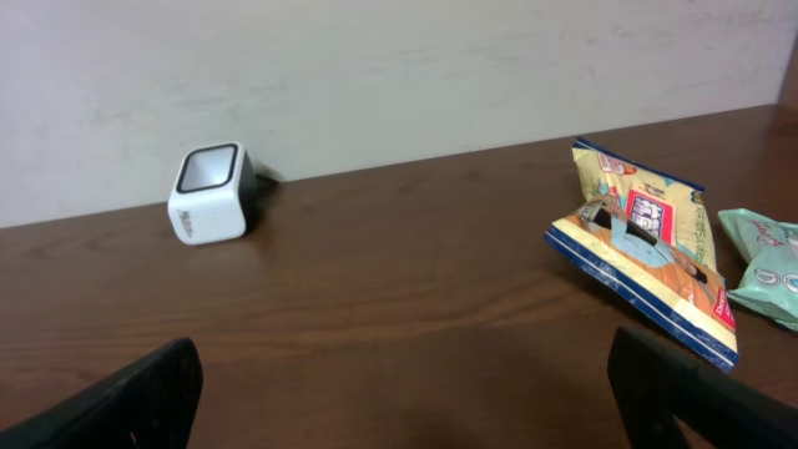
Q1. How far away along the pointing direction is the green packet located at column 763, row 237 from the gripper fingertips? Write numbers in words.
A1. Twenty centimetres

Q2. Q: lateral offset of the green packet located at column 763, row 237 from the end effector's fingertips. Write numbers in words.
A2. Right by twenty-eight centimetres

